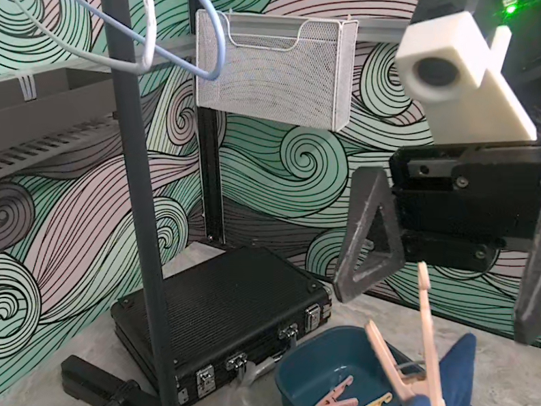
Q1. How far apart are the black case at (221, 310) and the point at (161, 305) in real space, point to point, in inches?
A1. Approx. 8.9 in.

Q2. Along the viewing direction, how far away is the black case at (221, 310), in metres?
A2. Approx. 0.710 m.

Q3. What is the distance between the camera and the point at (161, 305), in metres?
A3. Approx. 0.495 m.

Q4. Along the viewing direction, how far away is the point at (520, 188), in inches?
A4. Approx. 9.8 in.

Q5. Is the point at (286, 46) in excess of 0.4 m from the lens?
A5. Yes.

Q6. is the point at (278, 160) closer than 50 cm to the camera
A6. No.

